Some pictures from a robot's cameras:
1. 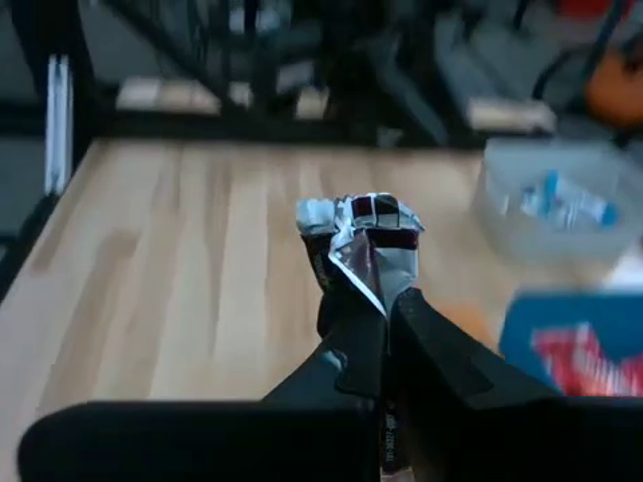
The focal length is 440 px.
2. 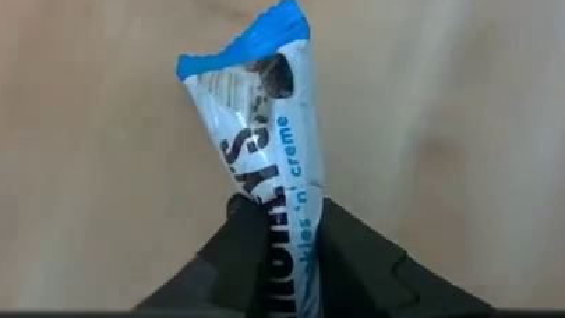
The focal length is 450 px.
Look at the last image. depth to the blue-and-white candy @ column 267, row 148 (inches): 3.7
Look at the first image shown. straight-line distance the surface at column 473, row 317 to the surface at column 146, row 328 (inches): 11.1
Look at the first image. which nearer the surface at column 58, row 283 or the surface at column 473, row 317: surface at column 473, row 317
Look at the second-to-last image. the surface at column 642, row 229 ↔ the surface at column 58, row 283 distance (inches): 24.5
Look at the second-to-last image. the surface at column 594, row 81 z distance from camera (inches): 105.0
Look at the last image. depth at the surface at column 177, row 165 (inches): 4.8
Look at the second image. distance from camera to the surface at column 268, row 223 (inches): 3.5
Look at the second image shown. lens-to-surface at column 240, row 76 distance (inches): 3.8
